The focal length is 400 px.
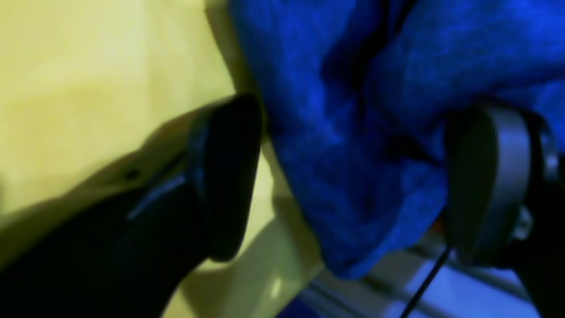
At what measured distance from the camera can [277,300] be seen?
145 millimetres

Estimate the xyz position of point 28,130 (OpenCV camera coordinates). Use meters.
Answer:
(-0.052, -0.006, 0.094)

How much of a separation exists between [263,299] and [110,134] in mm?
74

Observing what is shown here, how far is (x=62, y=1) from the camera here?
90 millimetres

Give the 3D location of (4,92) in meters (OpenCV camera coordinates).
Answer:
(-0.054, -0.013, 0.090)

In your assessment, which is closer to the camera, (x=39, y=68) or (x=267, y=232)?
(x=39, y=68)

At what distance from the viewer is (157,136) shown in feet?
0.353

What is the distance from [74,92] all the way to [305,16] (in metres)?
0.054

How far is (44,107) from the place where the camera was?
3.72 inches

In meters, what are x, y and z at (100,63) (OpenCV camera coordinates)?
(-0.039, -0.022, 0.097)

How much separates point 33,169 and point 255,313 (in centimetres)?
8.0

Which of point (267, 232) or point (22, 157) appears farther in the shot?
point (267, 232)

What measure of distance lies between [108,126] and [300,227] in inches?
2.69

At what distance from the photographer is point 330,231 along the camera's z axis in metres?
0.126

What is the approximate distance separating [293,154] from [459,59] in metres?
0.051

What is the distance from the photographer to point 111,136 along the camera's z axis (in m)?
0.103

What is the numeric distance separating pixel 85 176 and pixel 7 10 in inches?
1.47

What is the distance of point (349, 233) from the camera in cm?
12.5

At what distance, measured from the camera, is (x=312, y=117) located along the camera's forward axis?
0.101 m

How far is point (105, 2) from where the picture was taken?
9.4 centimetres
